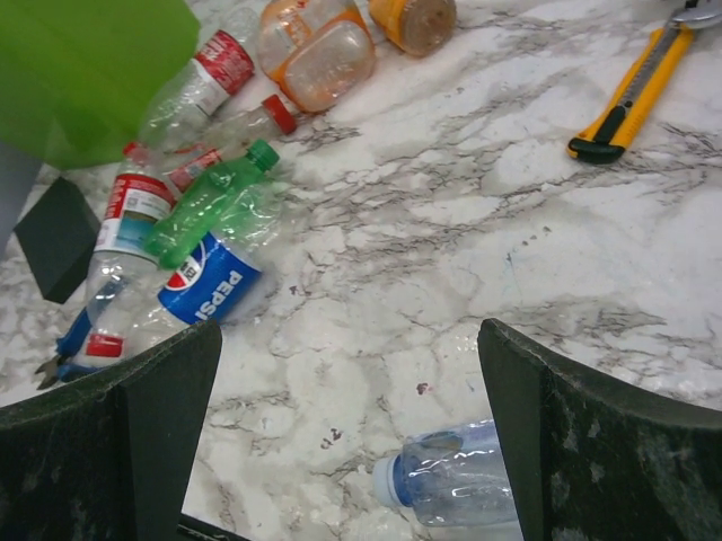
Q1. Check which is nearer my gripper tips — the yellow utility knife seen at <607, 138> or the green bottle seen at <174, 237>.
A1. The yellow utility knife

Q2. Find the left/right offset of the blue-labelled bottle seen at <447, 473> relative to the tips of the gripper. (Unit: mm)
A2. Right by 59 mm

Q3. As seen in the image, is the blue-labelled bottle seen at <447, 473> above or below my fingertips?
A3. Below

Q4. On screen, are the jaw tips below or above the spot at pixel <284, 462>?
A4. Above

